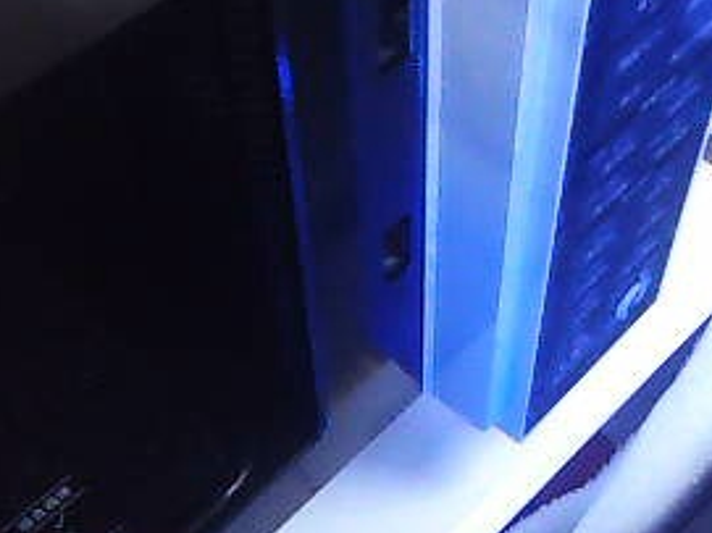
<question>Under 19 cm from the camera, point [539, 290]?</question>
<answer>no</answer>
<question>the depth at point [553, 305]? A rough figure will do.</question>
<answer>Its depth is about 31 cm.</answer>
<question>Does point [511, 311] fall at a range of less than 40 cm from the camera?</question>
<answer>yes</answer>
<question>From where this photo was taken, how far away is point [434, 253]? A rough figure will do.</question>
<answer>Its depth is about 30 cm.</answer>
<question>Tell me if point [671, 487] is nearer to the camera than 30 cm.</question>
<answer>no</answer>
